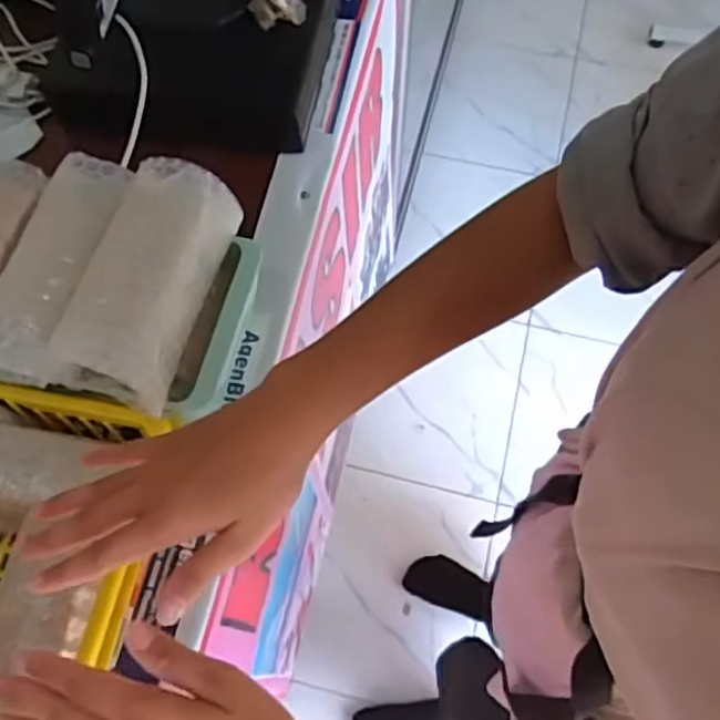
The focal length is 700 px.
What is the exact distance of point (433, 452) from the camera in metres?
1.330

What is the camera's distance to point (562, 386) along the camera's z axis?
1.353m

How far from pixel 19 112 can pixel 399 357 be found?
0.494m

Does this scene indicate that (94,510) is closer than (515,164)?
Yes

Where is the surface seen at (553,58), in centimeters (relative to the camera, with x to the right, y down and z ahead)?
(46.8, -73.1, 168.3)

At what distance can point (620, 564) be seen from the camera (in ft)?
1.020

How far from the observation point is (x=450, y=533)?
1292 millimetres

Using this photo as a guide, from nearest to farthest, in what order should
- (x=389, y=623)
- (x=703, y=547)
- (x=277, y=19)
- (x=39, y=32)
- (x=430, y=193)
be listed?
(x=703, y=547) < (x=277, y=19) < (x=39, y=32) < (x=389, y=623) < (x=430, y=193)

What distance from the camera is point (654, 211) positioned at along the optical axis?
0.339m

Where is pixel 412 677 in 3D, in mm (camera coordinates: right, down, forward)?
(90, 543, 1190)

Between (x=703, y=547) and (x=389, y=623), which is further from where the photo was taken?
(x=389, y=623)

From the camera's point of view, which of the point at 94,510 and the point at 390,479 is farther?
the point at 390,479

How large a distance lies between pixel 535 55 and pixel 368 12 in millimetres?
1112

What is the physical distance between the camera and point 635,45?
1693mm

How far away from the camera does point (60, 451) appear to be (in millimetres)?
469

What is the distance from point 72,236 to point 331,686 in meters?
0.978

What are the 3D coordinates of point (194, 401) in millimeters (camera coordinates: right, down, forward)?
(-110, 28, 463)

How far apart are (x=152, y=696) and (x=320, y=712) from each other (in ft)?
3.104

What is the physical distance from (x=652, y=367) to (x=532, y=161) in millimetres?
1390

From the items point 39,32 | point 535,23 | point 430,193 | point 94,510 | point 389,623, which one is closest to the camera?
point 94,510

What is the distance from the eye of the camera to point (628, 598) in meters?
0.298

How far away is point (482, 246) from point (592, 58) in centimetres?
151.7

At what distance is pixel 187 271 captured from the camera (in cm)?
46.0
